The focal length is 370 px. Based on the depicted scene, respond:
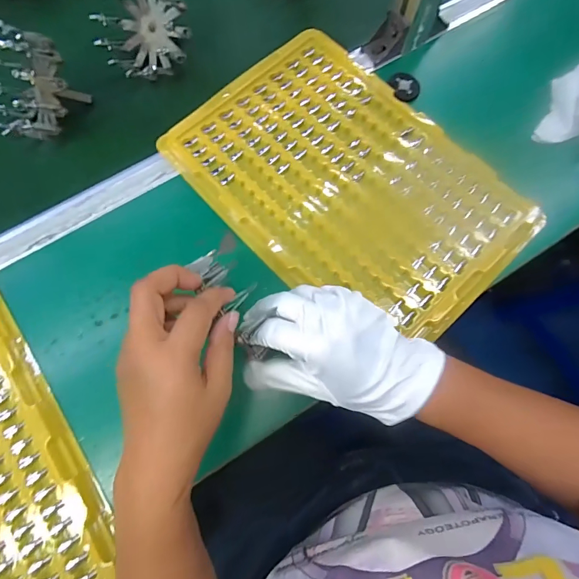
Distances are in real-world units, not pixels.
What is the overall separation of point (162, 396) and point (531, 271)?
1089 mm

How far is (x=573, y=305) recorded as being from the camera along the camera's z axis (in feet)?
3.40

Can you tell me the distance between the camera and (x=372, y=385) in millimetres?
279

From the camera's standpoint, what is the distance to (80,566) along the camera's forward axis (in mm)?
321

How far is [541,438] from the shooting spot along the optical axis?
294mm

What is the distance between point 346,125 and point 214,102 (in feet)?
0.53

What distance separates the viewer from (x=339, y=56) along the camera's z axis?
1.528 feet

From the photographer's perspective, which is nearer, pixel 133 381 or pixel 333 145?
pixel 133 381

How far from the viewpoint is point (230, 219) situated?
408 mm

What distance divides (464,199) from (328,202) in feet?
0.50

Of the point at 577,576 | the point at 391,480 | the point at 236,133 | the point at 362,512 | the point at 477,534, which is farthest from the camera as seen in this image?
the point at 236,133

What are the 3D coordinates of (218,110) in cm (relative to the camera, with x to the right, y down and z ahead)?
(-8.5, -21.5, 44.5)

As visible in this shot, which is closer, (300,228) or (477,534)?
(477,534)

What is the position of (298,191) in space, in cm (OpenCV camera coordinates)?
(1.0, -11.1, 41.9)

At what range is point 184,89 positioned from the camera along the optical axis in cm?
48.4

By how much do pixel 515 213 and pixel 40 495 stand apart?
21.71 inches

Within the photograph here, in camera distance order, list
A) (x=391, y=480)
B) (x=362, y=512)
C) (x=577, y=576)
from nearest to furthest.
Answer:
(x=577, y=576) → (x=362, y=512) → (x=391, y=480)

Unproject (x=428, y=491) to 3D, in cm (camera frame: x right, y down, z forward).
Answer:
(12.1, 17.6, 32.2)

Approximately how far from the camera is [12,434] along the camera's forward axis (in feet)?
1.14

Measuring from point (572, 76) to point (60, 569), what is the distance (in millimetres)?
739

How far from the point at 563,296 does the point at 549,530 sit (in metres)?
1.00

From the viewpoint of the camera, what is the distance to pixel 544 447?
0.29 m
